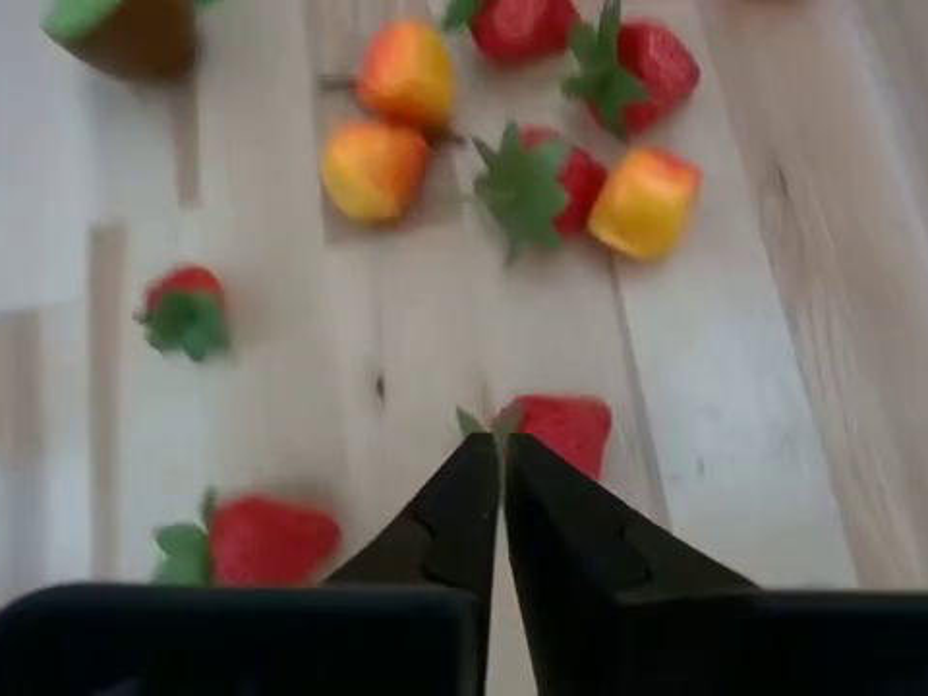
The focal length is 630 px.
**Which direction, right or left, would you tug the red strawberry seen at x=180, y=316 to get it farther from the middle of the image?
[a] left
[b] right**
a

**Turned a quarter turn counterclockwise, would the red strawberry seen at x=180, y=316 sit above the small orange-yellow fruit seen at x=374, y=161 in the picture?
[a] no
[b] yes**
a

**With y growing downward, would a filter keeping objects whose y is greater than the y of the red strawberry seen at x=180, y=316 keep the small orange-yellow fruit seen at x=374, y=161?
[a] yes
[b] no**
b

